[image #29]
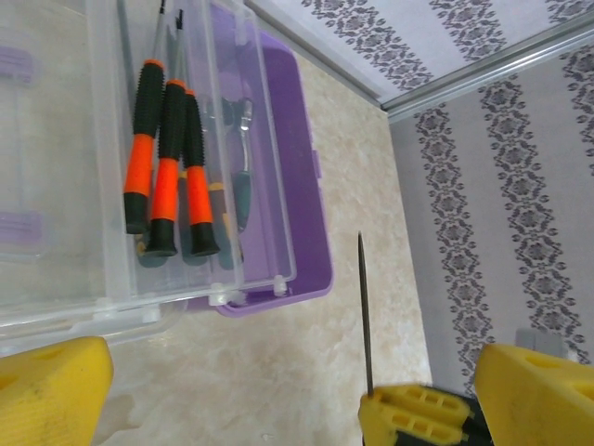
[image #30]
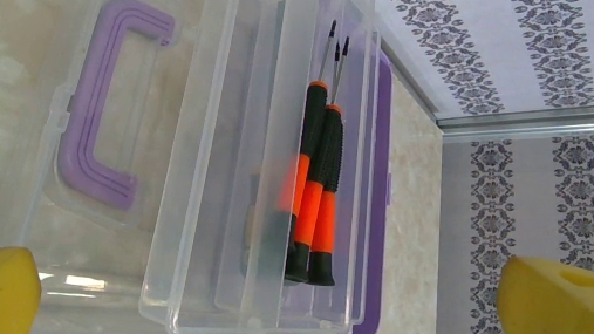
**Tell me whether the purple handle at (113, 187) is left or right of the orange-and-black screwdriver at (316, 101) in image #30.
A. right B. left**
B. left

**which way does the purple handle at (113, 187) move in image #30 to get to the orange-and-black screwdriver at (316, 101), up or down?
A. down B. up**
B. up

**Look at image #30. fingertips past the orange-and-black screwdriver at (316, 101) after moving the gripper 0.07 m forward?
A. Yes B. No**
B. No

